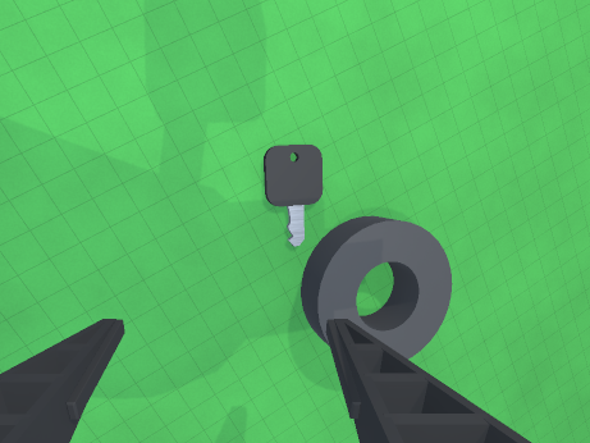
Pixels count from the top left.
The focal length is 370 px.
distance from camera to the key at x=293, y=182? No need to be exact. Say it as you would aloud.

One hundred sixty-four millimetres.

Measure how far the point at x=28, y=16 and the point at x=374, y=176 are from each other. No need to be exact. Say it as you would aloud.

One hundred fifty millimetres.

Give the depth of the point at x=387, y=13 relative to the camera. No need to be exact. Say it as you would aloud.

One hundred seventy-four millimetres.

